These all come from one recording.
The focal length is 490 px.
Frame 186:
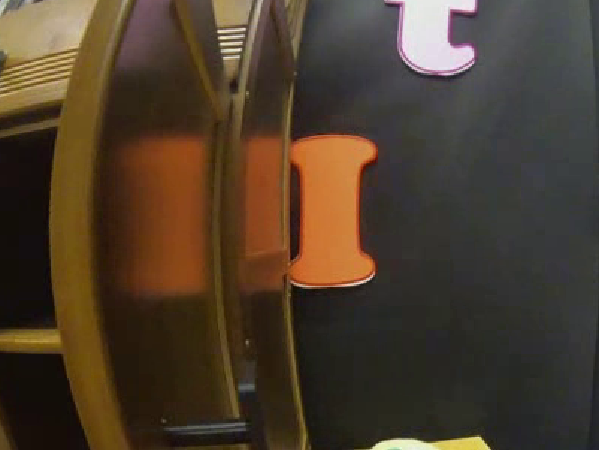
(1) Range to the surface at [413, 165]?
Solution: 0.984 m
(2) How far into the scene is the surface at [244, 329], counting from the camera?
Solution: 0.427 m
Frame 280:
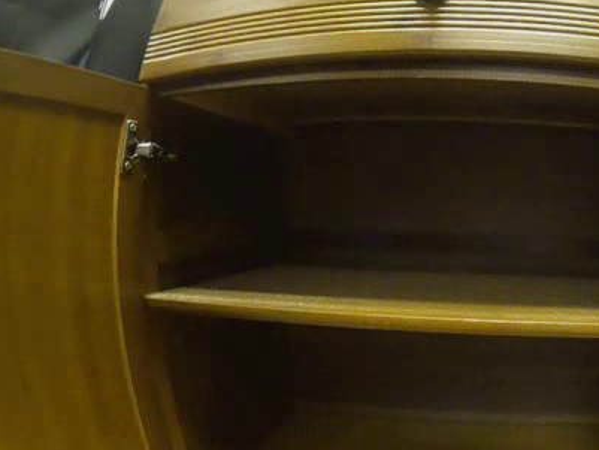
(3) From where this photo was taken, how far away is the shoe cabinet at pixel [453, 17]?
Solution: 0.365 m
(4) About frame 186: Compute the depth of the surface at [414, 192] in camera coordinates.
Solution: 0.983 m
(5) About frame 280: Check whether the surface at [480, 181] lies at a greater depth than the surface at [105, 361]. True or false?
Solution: True
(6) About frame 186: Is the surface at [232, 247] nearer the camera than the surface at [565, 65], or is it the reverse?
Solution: The surface at [232, 247]
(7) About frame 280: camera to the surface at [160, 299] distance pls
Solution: 0.479 m
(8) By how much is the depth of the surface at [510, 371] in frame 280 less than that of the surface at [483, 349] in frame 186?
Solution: 0.265 m
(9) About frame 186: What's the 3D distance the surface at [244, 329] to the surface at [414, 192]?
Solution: 0.653 m
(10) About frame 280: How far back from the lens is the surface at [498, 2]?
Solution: 0.352 m
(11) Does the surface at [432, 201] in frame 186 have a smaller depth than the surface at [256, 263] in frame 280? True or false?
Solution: False
